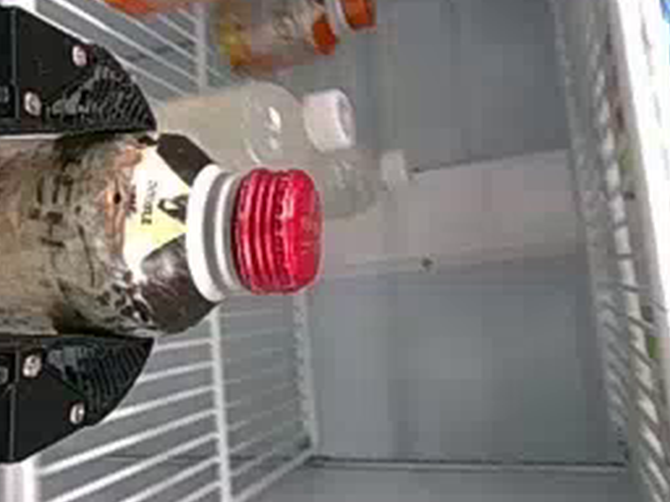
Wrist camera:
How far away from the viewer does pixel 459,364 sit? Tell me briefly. 54.1cm, roughly.
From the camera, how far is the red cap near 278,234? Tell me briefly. Close to 16.8cm.
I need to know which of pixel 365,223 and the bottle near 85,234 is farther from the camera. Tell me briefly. Pixel 365,223 is farther.
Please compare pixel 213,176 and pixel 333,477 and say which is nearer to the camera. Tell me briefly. Looks like pixel 213,176.
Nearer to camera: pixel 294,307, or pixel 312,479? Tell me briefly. Pixel 312,479 is in front.
